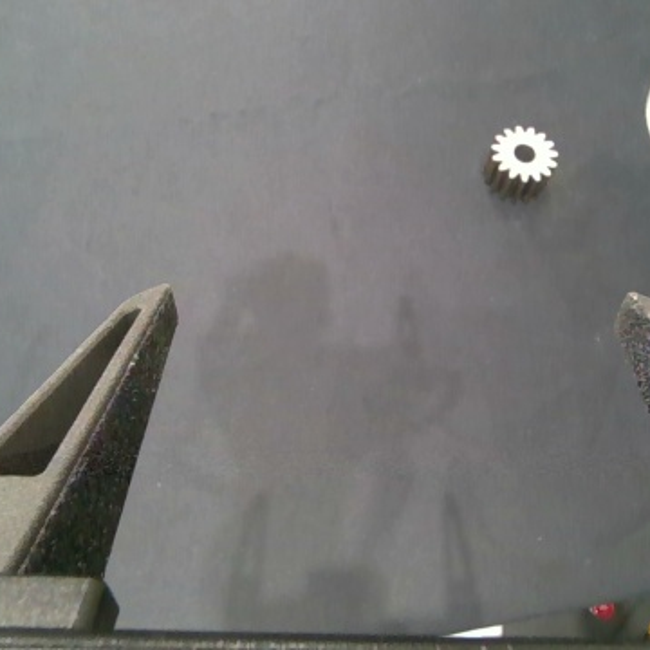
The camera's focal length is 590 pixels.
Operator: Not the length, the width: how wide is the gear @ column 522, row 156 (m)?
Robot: 0.041 meters
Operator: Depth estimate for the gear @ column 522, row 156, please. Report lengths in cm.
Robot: 39.0 centimeters
